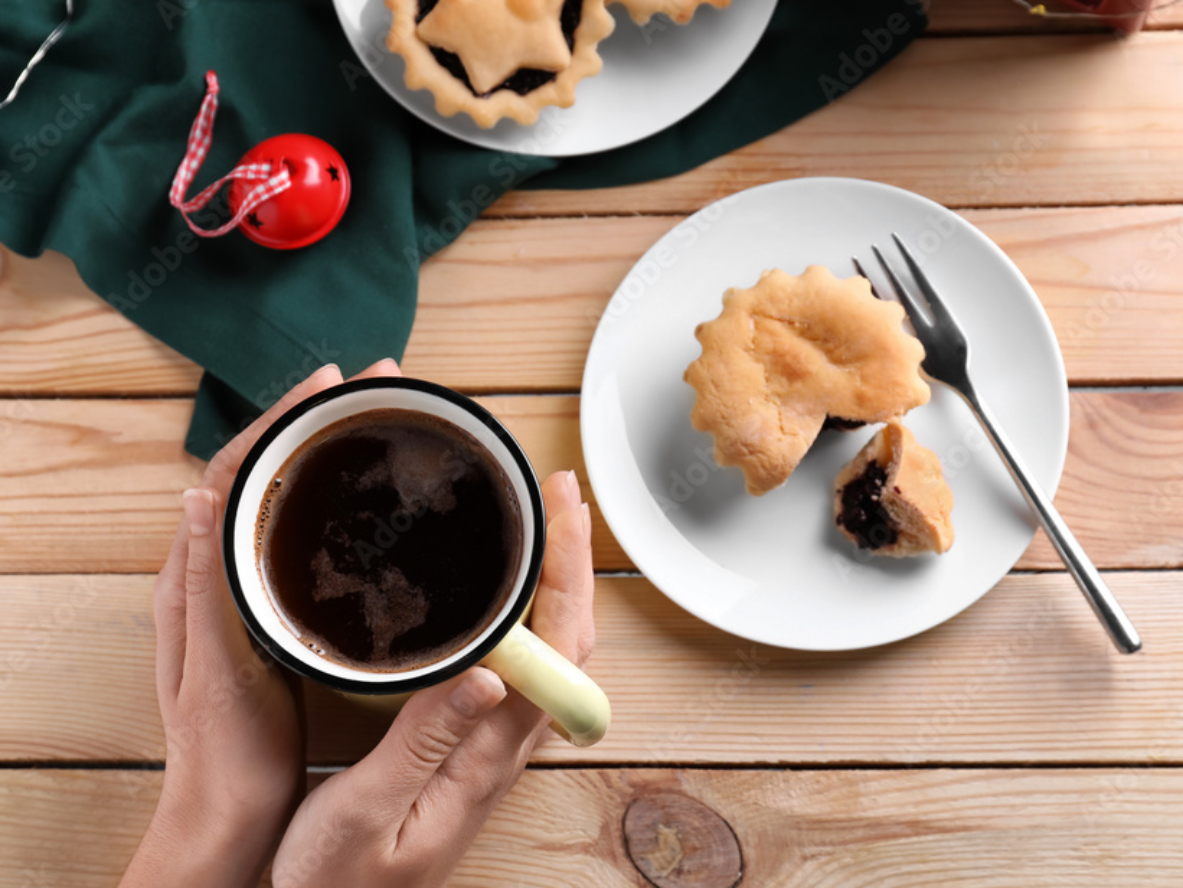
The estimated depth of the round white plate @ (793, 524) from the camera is 17 inches.
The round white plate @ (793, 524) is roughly 6 inches across.
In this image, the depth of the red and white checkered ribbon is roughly 17 inches.
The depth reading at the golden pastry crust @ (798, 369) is 16 inches.
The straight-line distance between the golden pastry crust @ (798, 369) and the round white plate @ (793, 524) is 2 inches.
